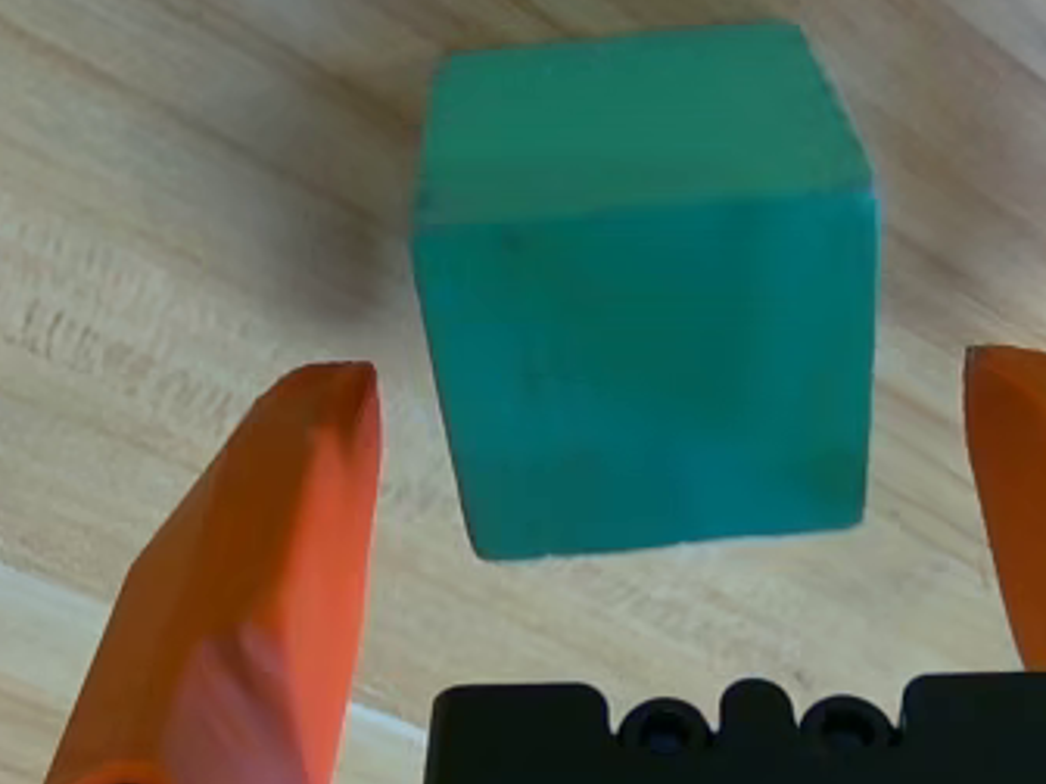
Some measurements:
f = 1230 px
Input: What's the teal-green cube's width (cm)? Use a full sentence.
Output: For the teal-green cube, the width is 4.0 cm.
Input: How far is the teal-green cube from where the picture was taken (cm)? Use a full sentence.
Output: Measured from the camera, the teal-green cube is 10.4 cm away.
